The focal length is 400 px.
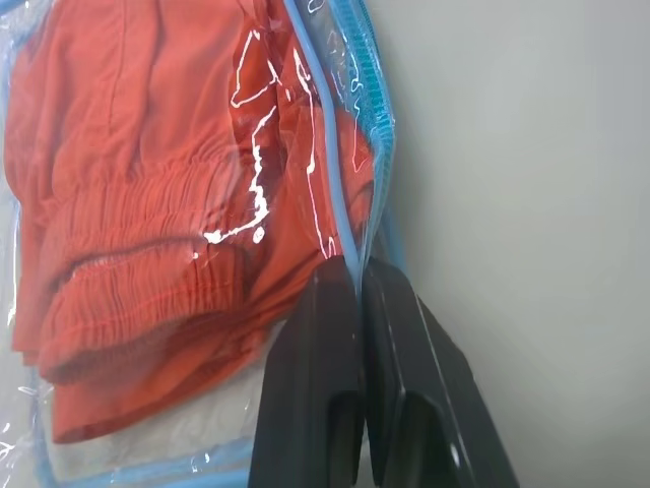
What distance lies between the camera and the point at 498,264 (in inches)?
4.13

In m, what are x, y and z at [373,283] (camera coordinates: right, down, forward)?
(0.009, 0.007, 0.078)

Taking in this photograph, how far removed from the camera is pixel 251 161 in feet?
0.353

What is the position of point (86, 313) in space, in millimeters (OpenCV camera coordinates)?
(-63, 18, 105)

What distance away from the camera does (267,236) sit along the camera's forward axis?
103 mm

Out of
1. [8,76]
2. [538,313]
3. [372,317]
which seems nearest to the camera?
[372,317]

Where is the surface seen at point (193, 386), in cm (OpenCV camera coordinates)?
(-3.7, 4.0, 11.2)

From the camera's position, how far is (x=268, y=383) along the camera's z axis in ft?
0.205

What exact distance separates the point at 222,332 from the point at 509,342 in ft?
0.245

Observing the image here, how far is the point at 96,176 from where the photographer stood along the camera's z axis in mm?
122

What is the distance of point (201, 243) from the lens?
0.102 metres

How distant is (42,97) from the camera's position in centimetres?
13.8

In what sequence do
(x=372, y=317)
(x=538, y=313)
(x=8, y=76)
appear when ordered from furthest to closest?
(x=8, y=76) > (x=538, y=313) > (x=372, y=317)

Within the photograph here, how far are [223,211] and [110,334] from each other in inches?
1.72

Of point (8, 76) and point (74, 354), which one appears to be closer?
point (74, 354)

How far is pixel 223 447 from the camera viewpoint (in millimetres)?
112

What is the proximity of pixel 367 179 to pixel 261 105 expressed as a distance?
0.039 m

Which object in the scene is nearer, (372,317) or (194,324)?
(372,317)

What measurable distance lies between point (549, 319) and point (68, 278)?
0.130 metres

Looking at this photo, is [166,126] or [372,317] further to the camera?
[166,126]

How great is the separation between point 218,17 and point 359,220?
80 mm

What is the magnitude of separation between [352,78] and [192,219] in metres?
0.057

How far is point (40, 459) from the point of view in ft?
0.424
